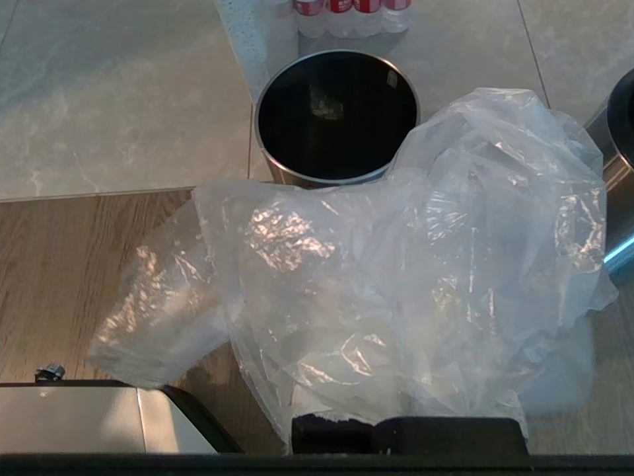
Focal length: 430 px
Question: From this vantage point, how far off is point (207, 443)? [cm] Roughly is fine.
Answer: Roughly 44 cm from the viewpoint.

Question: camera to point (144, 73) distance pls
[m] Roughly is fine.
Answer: Point (144, 73) sits about 0.99 m away.

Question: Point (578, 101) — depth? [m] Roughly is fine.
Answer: Its depth is about 0.86 m.

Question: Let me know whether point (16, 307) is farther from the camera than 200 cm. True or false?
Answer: False.

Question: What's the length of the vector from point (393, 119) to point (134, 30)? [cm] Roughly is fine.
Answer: Around 79 cm, point to point.

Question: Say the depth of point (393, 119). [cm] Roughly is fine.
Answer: Approximately 59 cm.

